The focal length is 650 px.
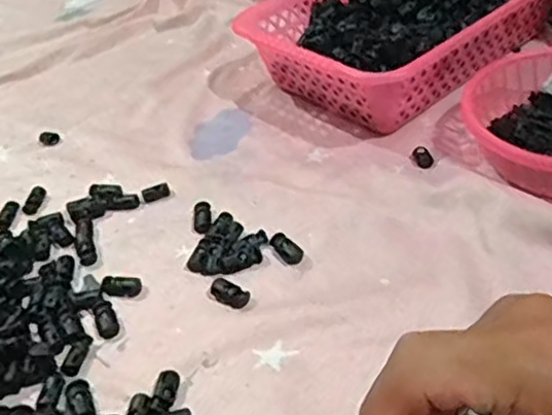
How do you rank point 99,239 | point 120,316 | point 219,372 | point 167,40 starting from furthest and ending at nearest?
1. point 167,40
2. point 99,239
3. point 120,316
4. point 219,372

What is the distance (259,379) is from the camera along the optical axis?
0.400 m

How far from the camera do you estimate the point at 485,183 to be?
46.6cm

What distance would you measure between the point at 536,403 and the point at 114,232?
1.287ft

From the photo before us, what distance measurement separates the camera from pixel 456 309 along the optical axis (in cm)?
41.1

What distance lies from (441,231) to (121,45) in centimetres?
48.7

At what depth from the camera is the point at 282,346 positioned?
415mm

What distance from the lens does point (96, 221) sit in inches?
21.04

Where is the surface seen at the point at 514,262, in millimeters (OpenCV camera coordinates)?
(160, 37, 428)

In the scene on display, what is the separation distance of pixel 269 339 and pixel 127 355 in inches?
3.63

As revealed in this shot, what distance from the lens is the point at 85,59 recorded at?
2.514 ft

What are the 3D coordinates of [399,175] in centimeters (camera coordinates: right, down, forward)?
(9.8, -2.5, 50.5)

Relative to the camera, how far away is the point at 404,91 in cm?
52.8

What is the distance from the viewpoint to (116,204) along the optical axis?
0.545 meters

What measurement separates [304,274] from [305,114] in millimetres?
205

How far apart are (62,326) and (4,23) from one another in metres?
0.580

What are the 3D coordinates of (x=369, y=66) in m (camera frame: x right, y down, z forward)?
(0.084, -0.126, 0.568)

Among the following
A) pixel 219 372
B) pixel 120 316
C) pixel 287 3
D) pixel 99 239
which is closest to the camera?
pixel 219 372

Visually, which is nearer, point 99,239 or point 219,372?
point 219,372

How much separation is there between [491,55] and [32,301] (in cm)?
44.4

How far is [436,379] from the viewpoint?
0.192 metres

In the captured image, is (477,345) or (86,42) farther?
(86,42)

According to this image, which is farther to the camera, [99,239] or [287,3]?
[287,3]
